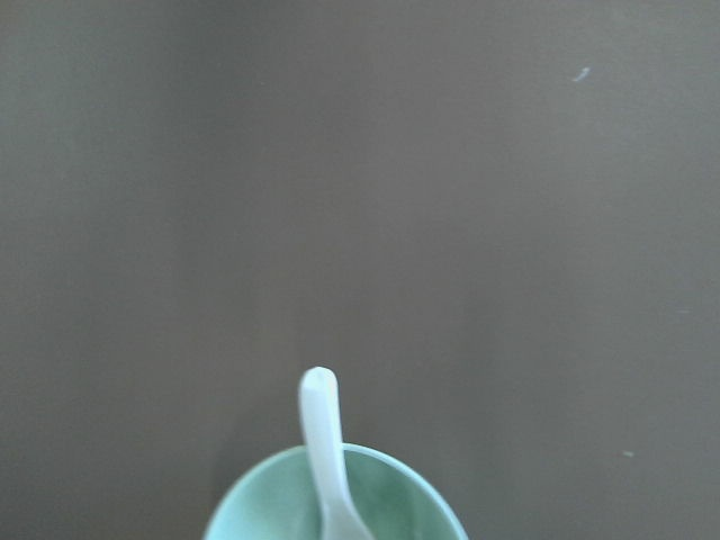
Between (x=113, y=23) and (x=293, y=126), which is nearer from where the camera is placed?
(x=293, y=126)

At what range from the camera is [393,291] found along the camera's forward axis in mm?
306

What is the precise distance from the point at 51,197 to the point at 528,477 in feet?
1.20

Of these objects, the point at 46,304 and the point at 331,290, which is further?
the point at 46,304

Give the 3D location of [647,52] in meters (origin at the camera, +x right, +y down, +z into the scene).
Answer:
(0.163, -0.123, 0.296)

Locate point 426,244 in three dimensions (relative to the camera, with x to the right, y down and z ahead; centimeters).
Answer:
(3.9, -1.4, 30.6)

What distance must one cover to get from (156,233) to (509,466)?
262mm

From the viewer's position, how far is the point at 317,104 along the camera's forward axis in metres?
0.34

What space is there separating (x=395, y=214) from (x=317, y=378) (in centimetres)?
10.8

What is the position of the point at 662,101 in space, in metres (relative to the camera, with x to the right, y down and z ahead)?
(0.168, -0.093, 0.289)

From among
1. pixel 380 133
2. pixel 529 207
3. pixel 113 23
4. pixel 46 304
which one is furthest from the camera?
pixel 113 23

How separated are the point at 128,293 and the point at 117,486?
12.2 cm

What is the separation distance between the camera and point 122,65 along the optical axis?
0.38 meters

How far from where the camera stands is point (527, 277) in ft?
0.95

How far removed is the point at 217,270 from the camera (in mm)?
335

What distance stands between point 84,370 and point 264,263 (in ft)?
0.47

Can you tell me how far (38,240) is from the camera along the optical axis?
37.3 centimetres

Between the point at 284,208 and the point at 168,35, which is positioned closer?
the point at 284,208

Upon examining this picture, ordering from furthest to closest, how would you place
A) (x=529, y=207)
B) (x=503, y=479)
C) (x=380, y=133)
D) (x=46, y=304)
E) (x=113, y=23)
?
(x=113, y=23) → (x=46, y=304) → (x=380, y=133) → (x=529, y=207) → (x=503, y=479)

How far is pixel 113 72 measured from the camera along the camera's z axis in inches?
15.12

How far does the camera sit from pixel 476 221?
30.2cm

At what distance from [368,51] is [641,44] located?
0.16m

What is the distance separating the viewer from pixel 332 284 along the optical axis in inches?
12.42
